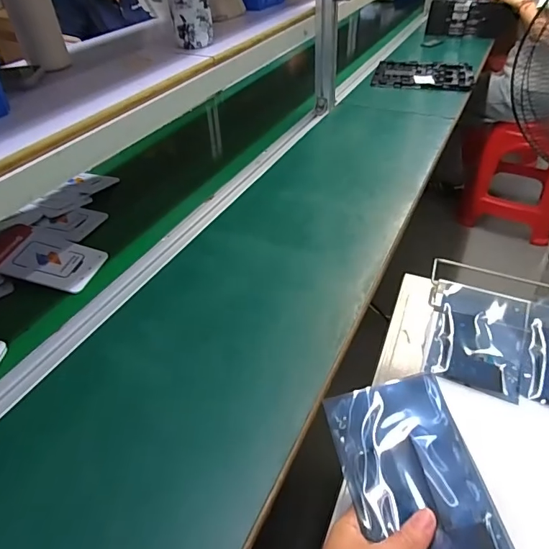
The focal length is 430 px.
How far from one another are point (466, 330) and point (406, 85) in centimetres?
87.0

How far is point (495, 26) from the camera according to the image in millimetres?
1428

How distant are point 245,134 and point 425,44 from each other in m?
0.695

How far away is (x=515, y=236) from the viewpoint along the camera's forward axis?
1783 mm

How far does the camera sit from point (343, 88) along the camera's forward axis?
3.790 ft

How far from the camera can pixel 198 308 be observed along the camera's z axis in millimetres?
546

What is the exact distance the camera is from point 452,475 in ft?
1.125

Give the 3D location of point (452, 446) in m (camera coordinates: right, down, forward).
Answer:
(0.144, 0.138, 0.357)

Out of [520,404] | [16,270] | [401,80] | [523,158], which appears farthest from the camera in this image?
[523,158]

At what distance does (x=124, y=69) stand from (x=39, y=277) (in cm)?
34.2

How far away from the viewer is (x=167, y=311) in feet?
1.767

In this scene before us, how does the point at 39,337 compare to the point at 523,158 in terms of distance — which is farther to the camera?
the point at 523,158

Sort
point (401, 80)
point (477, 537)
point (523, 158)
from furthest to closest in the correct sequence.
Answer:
point (523, 158) > point (401, 80) > point (477, 537)

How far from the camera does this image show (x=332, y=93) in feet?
3.395

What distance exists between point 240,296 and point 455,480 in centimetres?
32.0

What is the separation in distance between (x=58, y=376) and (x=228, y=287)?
0.741 ft

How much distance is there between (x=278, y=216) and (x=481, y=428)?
0.437 metres

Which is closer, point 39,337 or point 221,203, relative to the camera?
point 39,337

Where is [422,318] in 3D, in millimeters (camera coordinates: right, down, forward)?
(196, 57, 579)

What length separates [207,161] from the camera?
4.239 ft

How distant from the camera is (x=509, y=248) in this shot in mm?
1713

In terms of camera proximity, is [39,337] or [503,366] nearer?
[503,366]

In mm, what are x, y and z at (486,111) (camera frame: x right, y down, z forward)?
(788, -611, 1569)
